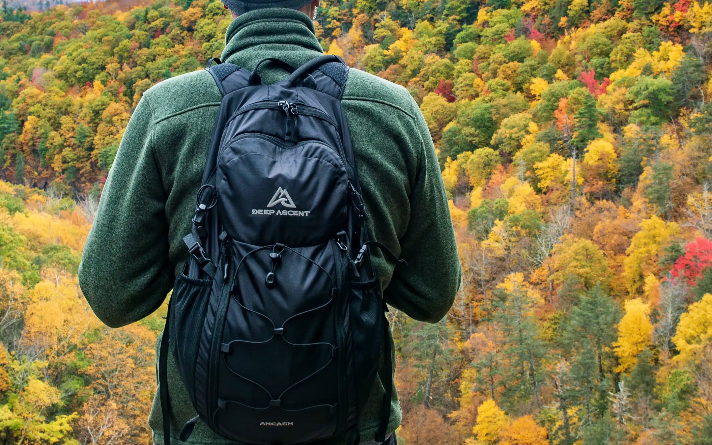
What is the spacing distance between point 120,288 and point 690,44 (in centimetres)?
9174

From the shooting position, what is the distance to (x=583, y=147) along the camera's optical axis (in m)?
70.6

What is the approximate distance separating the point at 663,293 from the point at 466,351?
11306mm

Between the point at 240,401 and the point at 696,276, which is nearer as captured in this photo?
the point at 240,401

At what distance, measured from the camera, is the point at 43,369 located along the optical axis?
89.1 ft

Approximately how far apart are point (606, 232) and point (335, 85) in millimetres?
56189

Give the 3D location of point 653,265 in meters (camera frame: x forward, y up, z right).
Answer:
(49.74, -2.83, 19.48)

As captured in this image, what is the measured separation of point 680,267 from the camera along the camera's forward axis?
4545 cm

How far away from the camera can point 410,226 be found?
187cm

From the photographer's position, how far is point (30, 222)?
46164mm

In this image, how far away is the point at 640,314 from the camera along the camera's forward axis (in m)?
41.4

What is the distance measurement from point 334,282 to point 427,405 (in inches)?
1550

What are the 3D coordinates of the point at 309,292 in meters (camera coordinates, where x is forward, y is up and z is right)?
(1.44, -0.14, -0.10)

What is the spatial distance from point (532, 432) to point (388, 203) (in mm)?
34087

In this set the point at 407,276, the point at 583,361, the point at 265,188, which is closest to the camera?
the point at 265,188

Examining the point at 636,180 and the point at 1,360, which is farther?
the point at 636,180

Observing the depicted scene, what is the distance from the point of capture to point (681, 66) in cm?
7395

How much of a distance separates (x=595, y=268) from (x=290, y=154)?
171 feet

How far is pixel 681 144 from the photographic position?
65.9 meters

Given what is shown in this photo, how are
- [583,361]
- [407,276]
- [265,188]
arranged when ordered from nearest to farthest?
[265,188]
[407,276]
[583,361]

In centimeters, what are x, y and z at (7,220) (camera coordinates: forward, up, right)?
(4069, 13, -2071)

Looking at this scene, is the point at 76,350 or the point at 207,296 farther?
the point at 76,350

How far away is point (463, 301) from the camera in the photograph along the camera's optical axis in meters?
49.5
